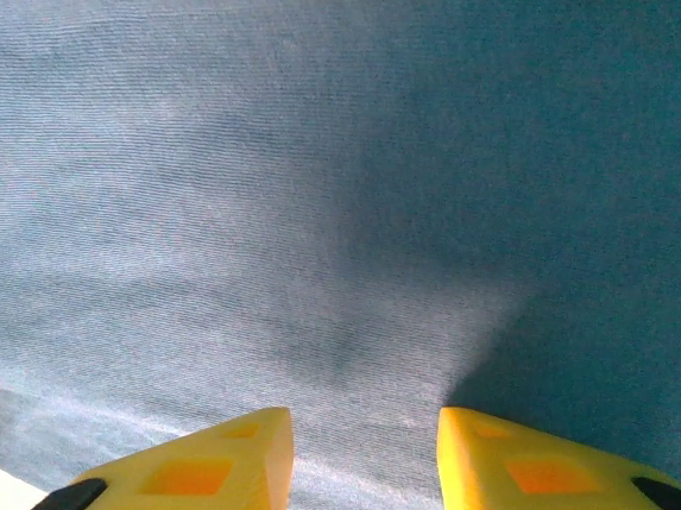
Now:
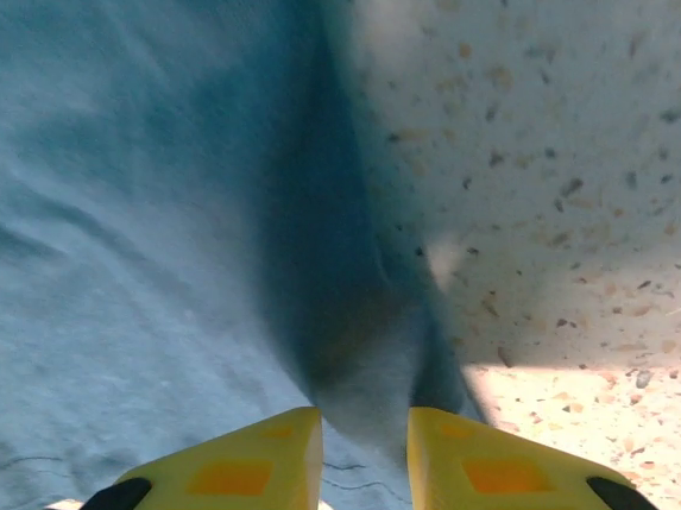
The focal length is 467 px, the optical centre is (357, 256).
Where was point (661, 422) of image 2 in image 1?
out of view
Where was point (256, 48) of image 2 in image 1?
out of view
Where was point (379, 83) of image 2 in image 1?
out of view
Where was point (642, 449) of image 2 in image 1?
out of view
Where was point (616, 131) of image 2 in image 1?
out of view
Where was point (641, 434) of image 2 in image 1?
out of view
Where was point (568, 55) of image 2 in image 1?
out of view
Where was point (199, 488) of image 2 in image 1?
on the gripper
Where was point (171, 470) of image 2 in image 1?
on the gripper
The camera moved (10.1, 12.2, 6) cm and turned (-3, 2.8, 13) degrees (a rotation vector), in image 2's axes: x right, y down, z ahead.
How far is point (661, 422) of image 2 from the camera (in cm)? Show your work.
Match in image 1: out of view, so can't triangulate
Estimated depth ~ 9.7 cm
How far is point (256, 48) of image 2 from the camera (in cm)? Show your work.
Match in image 1: out of view, so can't triangulate
Estimated depth ~ 6.9 cm
